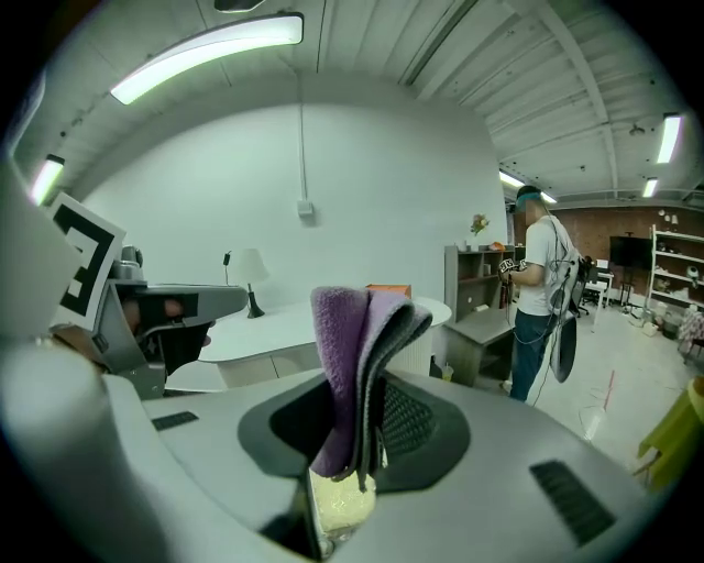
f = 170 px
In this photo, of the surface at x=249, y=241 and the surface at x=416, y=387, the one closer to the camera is the surface at x=416, y=387.
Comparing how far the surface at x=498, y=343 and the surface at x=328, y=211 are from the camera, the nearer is the surface at x=328, y=211.
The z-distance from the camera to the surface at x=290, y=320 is 755 mm.
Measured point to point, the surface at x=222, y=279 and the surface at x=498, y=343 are 2369 mm apart.
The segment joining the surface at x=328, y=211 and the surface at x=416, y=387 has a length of 1075 mm.
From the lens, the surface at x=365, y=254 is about 1092 mm away.
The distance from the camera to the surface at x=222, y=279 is 922 mm.
